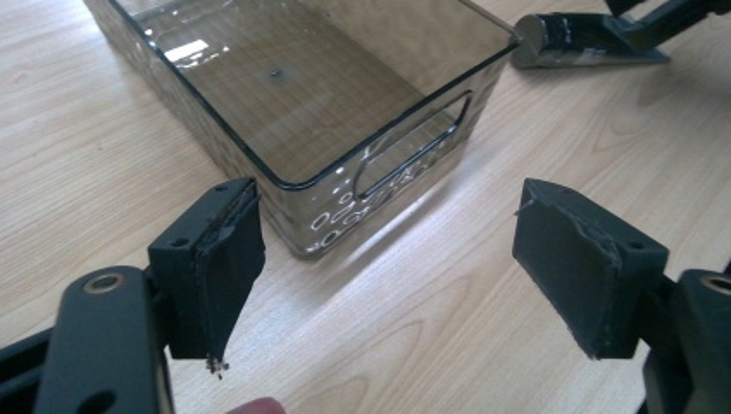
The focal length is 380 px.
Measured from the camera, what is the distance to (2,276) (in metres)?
0.190

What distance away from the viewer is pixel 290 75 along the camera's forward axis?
0.276m

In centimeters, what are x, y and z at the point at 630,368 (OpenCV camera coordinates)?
(13.7, 8.3, 19.2)

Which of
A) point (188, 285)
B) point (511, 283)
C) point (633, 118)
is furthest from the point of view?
point (633, 118)

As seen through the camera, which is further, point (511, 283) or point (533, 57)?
point (533, 57)

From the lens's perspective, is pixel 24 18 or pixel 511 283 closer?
pixel 511 283

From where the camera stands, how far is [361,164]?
0.164 metres

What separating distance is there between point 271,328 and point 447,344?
9.0cm

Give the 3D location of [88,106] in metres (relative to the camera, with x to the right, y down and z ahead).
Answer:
(-0.186, -0.068, 0.249)

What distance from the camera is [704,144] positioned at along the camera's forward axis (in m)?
0.277

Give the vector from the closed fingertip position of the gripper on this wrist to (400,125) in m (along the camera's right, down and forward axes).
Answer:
(0.011, -0.032, 0.059)

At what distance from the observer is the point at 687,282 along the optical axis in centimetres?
6.6

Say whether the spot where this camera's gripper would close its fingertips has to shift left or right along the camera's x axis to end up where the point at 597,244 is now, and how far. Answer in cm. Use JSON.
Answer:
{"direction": "right", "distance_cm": 4.2}

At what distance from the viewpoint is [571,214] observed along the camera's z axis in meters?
0.083

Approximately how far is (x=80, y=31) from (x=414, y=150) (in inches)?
10.76

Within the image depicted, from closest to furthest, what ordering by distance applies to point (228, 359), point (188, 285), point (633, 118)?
1. point (188, 285)
2. point (228, 359)
3. point (633, 118)

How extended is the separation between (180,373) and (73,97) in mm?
204

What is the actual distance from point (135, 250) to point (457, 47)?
0.221 metres

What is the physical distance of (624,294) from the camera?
7.2 centimetres

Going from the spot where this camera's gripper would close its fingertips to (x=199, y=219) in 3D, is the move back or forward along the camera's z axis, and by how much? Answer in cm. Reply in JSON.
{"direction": "back", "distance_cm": 2.7}

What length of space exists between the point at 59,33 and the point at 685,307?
1.276 ft

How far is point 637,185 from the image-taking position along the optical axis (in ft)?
0.828

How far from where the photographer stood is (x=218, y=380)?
175 millimetres

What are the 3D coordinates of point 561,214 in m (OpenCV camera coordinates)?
(0.045, 0.002, 0.085)

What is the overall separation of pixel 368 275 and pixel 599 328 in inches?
5.49

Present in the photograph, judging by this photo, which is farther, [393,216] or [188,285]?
[393,216]

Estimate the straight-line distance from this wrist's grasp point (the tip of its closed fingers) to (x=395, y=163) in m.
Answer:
0.107
